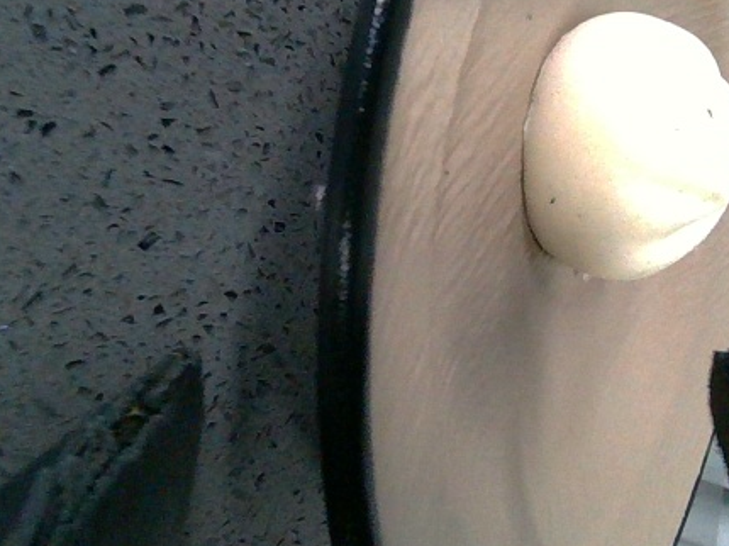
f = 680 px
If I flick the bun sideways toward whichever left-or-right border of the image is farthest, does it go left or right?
left
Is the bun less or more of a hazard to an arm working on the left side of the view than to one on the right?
less
